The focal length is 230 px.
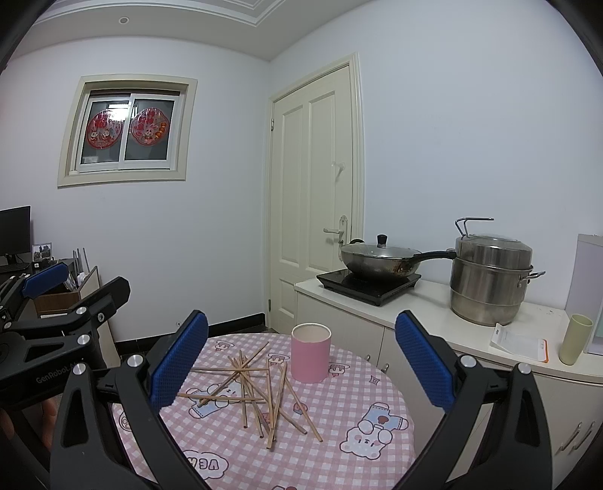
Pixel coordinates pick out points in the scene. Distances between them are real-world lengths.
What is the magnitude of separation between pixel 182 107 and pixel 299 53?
104.8 cm

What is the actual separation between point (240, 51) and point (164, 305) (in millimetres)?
2281

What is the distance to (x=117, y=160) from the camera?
4.003ft

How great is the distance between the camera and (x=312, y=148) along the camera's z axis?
1.446 m

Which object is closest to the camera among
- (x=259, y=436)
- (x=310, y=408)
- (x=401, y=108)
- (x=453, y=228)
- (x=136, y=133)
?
(x=259, y=436)

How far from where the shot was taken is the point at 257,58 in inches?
65.52

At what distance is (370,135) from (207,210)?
1246 millimetres

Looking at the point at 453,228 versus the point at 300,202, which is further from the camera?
the point at 300,202

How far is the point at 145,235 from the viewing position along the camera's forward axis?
54.10 inches

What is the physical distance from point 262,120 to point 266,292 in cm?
152.7

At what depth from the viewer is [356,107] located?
3.694ft

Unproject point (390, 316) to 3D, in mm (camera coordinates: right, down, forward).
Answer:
(253, 198, 595)

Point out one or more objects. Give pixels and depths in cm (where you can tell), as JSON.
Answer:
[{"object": "green cup", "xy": [574, 339]}, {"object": "lidded wok", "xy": [381, 261], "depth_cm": 71.8}, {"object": "white counter", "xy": [434, 321], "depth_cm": 54.4}, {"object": "steel steamer pot", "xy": [490, 278], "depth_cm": 45.0}]

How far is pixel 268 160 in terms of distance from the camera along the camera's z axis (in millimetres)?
1848

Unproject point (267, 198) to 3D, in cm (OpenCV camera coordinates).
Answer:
(-27.0, -39.2, 189.4)

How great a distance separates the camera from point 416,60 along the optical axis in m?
0.793

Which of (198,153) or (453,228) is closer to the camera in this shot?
(453,228)

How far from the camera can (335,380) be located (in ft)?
1.413
